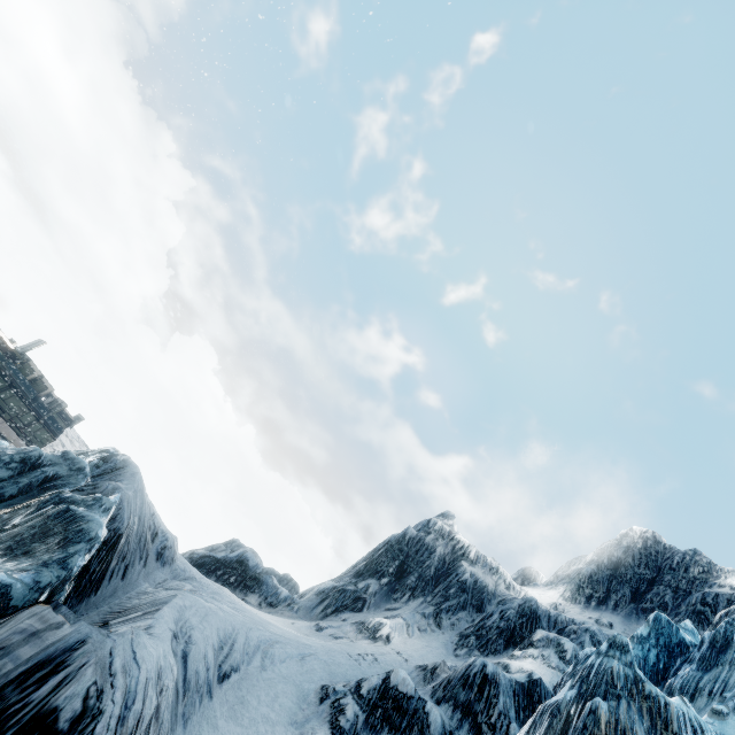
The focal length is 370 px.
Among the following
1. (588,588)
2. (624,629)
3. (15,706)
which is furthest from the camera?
(588,588)

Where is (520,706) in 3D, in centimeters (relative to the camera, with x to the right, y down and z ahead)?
(462, 1023, 1108)

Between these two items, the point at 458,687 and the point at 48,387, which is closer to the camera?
the point at 458,687

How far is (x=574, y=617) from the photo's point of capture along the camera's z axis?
20.8 m

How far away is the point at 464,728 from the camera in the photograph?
33.2 ft

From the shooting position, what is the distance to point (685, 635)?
39.7 ft

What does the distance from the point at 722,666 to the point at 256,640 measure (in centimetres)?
1278

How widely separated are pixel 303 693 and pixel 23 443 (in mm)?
36264

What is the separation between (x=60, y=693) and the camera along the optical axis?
4.02 m

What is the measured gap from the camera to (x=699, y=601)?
20219mm

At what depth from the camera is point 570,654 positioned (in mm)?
14703

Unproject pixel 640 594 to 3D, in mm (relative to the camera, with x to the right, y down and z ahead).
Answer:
(17105, 14224, 23047)

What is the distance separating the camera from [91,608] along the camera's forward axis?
7.71 m

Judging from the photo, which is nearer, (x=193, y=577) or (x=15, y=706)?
(x=15, y=706)

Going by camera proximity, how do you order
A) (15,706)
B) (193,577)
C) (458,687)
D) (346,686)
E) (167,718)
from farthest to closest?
1. (193,577)
2. (458,687)
3. (346,686)
4. (167,718)
5. (15,706)

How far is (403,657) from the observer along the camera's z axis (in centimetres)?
1438

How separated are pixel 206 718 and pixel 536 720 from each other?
22.8 feet

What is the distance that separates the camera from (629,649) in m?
8.55

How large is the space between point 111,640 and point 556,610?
24316 mm

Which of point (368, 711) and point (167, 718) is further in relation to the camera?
point (368, 711)

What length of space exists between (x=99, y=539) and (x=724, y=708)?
14100 millimetres

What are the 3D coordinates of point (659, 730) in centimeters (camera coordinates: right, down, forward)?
(588, 731, 739)

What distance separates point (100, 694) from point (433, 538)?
23336 millimetres
